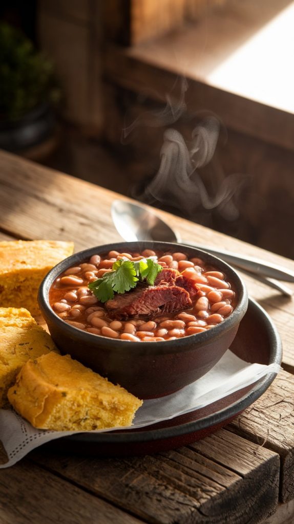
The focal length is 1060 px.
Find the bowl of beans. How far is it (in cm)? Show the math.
Position in the image: (143, 312)
Edges: (40, 306), (241, 319)
Apparent size = √((241 − 40)² + (319 − 306)²) = 201 px
True size ≈ 15.5 cm
Distance from the camera = focal length × true size ÷ apparent size = 1060 × 15.5 ÷ 201 = 81.7 cm
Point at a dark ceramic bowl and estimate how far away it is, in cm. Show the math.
Position in the image: (145, 356)
Edges: (49, 328), (233, 339)
Apparent size = √((233 − 49)² + (339 − 328)²) = 184 px
True size ≈ 13.7 cm
Distance from the camera = focal length × true size ÷ apparent size = 1060 × 13.7 ÷ 184 = 78.9 cm
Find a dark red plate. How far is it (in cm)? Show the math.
Position in the image: (197, 420)
Edges: (63, 450), (280, 345)
Apparent size = √((280 − 63)² + (450 − 345)²) = 241 px
True size ≈ 18.0 cm
Distance from the camera = focal length × true size ÷ apparent size = 1060 × 18.0 ÷ 241 = 79.2 cm
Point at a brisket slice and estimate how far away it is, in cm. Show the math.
Position in the image: (149, 302)
Edges: (106, 307), (188, 296)
Apparent size = √((188 − 106)² + (307 − 296)²) = 83 px
True size ≈ 6.5 cm
Distance from the camera = focal length × true size ÷ apparent size = 1060 × 6.5 ÷ 83 = 83.0 cm
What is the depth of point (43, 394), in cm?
76.0
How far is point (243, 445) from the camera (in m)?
0.795
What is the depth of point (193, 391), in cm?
84.3
